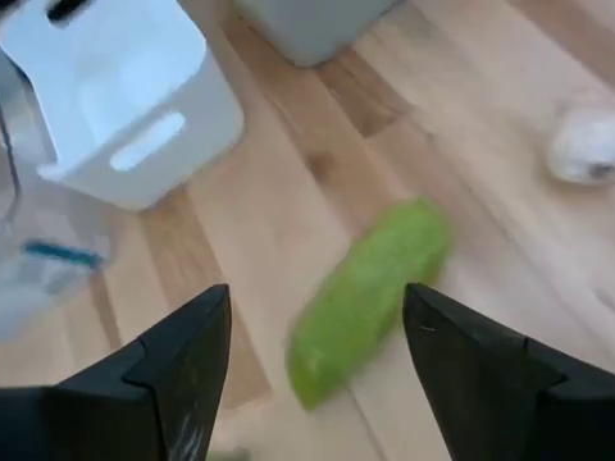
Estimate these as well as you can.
Query: what's the in-plane offset to the whitish garlic bulb at (600, 136) from the tool tip's line
(in millimetres) Return JSON. Positive means left and down.
Result: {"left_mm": -144, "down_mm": -30}
Query: How far does the hand need to go straight ahead to be even with the whitish garlic bulb at (600, 136) in millimetres? Return JSON.
Result: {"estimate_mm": 107}
